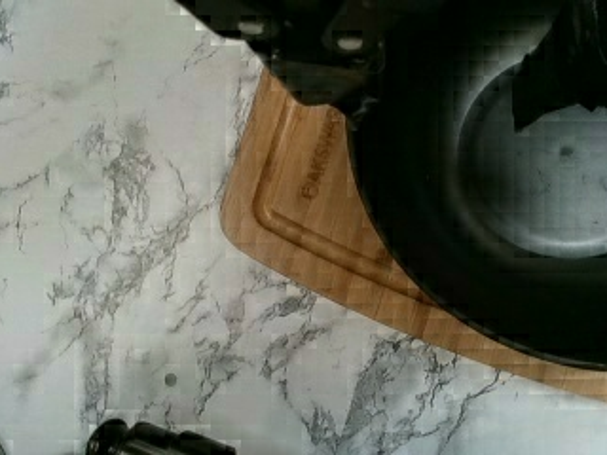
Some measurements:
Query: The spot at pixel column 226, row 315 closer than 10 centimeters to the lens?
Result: Nope
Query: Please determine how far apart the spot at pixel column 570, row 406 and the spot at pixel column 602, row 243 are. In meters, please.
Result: 0.07 meters
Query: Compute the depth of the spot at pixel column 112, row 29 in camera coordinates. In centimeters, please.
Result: 33 centimeters
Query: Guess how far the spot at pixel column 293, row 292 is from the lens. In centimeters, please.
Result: 29 centimeters
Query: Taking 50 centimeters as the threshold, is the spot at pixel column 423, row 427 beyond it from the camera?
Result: Nope
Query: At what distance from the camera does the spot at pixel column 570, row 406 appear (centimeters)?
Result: 25 centimeters
